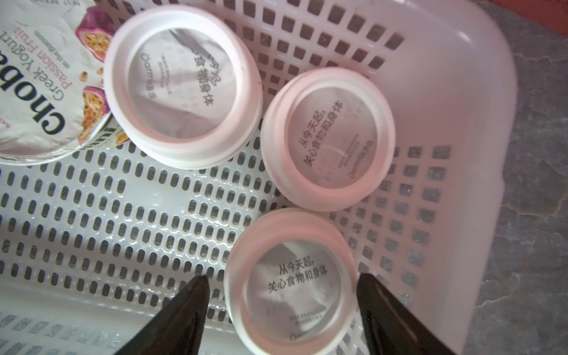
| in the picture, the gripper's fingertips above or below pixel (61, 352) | above |
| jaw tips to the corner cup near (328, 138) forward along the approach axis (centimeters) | 4.0 |
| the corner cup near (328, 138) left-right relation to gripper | right |
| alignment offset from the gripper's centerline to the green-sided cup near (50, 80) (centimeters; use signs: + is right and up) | -12.3, +8.2 |
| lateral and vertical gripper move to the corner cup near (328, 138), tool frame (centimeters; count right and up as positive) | +2.5, +5.7 |
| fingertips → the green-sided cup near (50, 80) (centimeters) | 15.7 |
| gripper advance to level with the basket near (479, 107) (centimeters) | 3.1 |
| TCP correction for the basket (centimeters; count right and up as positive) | +8.9, +7.3 |
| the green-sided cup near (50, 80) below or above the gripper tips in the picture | above |
